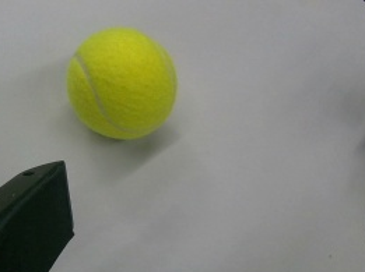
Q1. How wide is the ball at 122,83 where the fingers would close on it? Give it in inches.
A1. 2.5 in

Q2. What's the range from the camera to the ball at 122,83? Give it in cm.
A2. 16.1 cm

